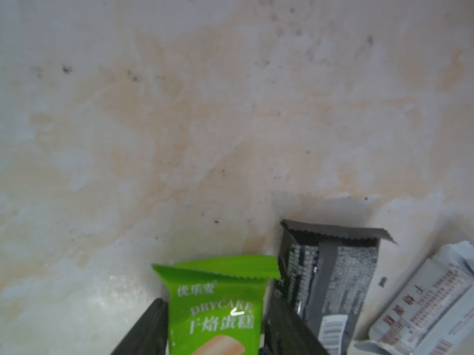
What horizontal-and-vertical displacement aligns the gripper with the green packet at 216,289? Measure in centimeters.
left by 0.3 centimeters, then up by 1.4 centimeters

What's the left-right and up-down distance between where the gripper is pointing and the black packet at 326,255? Measure in centimeters.
right by 4.5 centimeters, then up by 2.3 centimeters

How far forward, along the gripper's axis, is the barcode-up packet at 454,290 from the tips of the jaws? Measure in centimeters.
1.2 centimeters

My fingers vs the barcode-up packet at 454,290: how far apart, left to right? Measure in centimeters.
right by 12.8 centimeters

